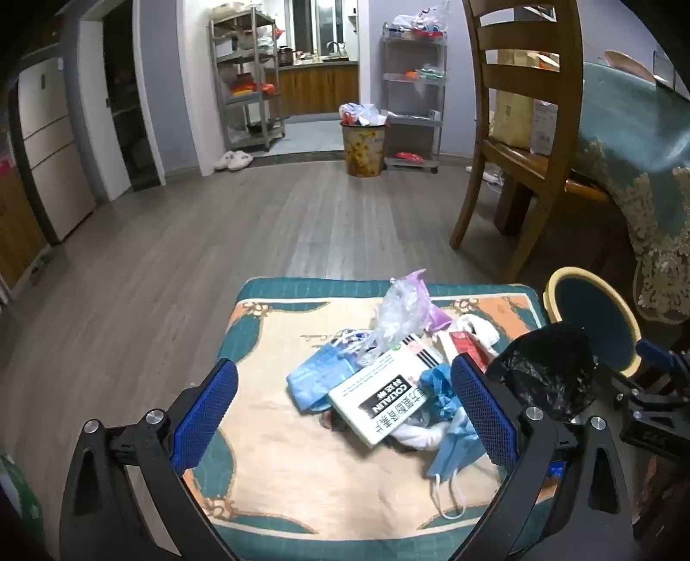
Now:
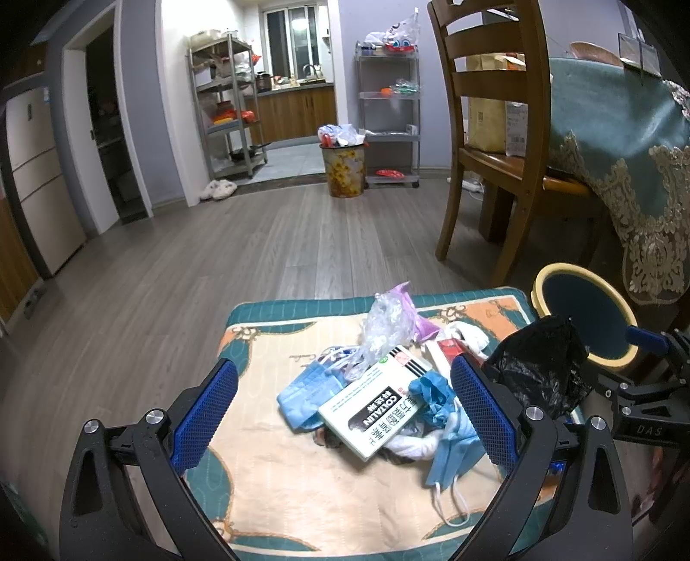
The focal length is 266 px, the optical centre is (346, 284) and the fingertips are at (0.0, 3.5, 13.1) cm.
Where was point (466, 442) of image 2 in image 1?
[472, 437]
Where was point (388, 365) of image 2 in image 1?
[400, 353]
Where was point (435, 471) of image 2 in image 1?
[437, 462]
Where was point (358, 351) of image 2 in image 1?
[371, 336]
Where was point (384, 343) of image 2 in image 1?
[398, 330]
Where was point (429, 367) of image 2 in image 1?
[440, 358]
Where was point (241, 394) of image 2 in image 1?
[249, 371]
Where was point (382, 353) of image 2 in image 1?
[395, 340]
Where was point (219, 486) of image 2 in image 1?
[222, 463]
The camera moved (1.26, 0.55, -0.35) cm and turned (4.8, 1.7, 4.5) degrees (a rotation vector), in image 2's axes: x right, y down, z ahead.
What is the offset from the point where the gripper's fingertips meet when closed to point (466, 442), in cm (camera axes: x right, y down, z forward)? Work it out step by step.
Same point in image 1: (472, 437)
Lens distortion: too large to triangulate
Estimated depth ≈ 17.8 cm
Right of the camera ≈ 10.1 cm
Down from the camera ≈ 13.2 cm
From the fingertips = (right, down, depth) - fingertips = (10.1, 13.2, 17.8) - (0.0, 3.5, 13.1) = (10.1, 9.7, 4.7) cm
Between the fingers? no
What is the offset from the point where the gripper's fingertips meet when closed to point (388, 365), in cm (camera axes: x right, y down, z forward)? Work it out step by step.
Same point in image 1: (400, 353)
Lens distortion: too large to triangulate
Estimated depth ≈ 28.2 cm
Right of the camera ≈ 4.6 cm
Down from the camera ≈ 8.9 cm
From the fingertips = (right, down, depth) - fingertips = (4.6, 8.9, 28.2) - (0.0, 3.5, 13.1) = (4.6, 5.4, 15.1) cm
Between the fingers? no
